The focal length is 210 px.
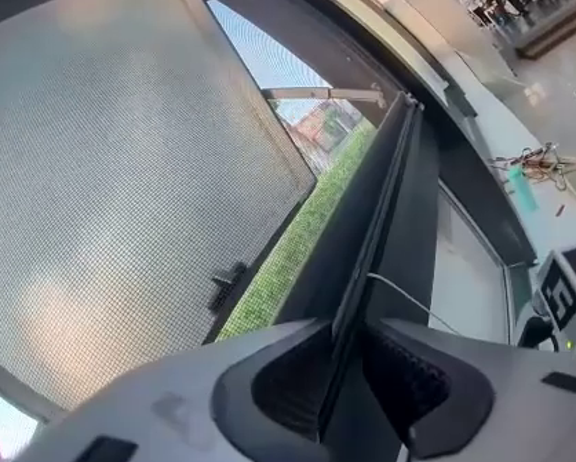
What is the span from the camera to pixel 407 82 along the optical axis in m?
0.314

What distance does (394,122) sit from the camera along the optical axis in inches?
9.13

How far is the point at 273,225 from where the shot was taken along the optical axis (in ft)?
1.778

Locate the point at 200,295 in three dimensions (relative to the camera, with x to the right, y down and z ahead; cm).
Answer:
(-17.8, 12.9, 41.7)

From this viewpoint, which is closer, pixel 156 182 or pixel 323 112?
pixel 156 182

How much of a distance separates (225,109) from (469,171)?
0.619 meters

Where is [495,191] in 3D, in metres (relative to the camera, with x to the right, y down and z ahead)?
(0.511, -0.096, 0.351)

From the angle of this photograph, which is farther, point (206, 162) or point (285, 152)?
point (285, 152)

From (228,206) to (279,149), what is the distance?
227 mm

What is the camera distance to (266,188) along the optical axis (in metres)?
0.546

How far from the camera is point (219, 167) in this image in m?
0.469

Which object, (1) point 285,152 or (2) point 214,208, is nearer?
(2) point 214,208

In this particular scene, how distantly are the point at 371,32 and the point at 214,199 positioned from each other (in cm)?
48.0

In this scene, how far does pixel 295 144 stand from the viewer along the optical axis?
56.9 cm

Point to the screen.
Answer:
(76, 182)

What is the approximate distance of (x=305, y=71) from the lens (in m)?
0.420

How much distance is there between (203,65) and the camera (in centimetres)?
43.1

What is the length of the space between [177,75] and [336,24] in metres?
0.363
